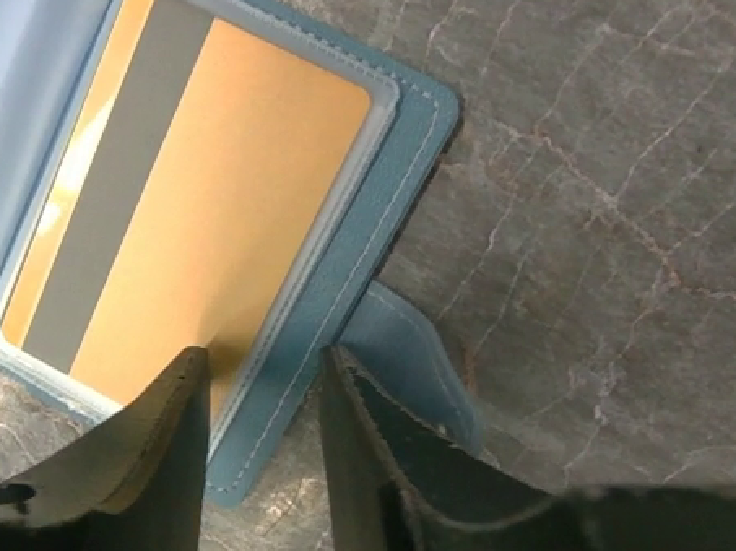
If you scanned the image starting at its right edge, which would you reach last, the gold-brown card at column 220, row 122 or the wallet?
the wallet
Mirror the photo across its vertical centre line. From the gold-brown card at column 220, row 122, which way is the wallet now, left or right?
right
